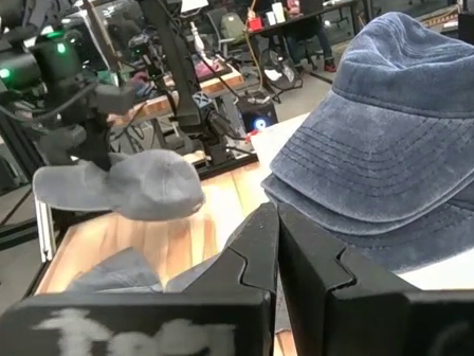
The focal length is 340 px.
| the grey denim cap near (149, 190) measured width (mm) | 91 |
| direct distance the grey hat near (419, 121)–the grey denim cap near (149, 190) (mm) | 428 |
| lens-to-grey denim cap near (149, 190) distance (mm) | 540 |
| the grey denim cap near (149, 190) actual length (mm) | 239 |
